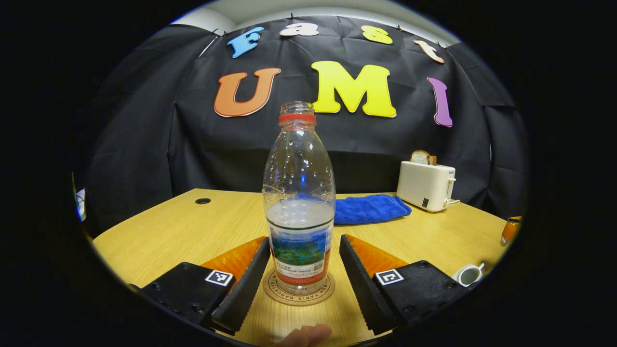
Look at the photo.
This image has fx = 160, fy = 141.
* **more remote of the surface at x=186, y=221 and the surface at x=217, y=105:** surface at x=217, y=105
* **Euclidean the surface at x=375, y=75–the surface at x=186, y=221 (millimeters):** 849
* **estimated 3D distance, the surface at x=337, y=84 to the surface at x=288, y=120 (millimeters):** 528
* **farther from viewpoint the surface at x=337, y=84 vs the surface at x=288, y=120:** surface at x=337, y=84
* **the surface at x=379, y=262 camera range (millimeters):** 90
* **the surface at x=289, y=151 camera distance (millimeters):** 104
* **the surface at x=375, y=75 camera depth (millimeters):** 465
